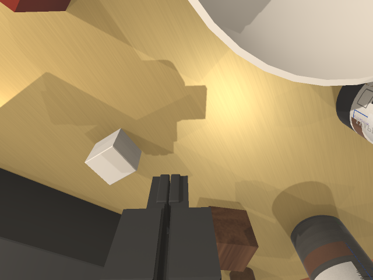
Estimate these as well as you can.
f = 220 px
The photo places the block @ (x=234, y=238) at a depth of 18 centimetres.
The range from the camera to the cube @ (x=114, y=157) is 14 centimetres.
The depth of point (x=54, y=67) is 14 centimetres.
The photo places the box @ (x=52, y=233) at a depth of 16 centimetres.
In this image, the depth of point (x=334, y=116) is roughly 16 centimetres.
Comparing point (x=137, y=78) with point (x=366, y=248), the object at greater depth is point (x=366, y=248).
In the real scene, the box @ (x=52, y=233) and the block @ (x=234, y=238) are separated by 14 centimetres, point to point.
